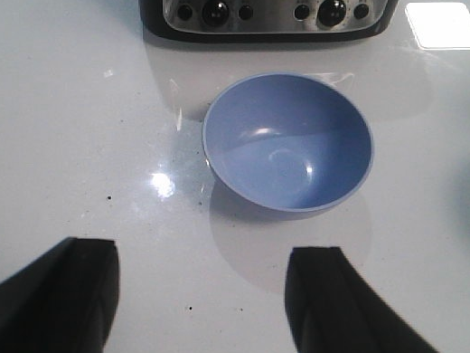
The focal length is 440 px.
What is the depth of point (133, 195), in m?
0.382
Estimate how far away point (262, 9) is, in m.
0.436
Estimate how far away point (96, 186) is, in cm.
38.6
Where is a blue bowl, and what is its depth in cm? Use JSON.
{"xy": [288, 143], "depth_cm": 40.5}
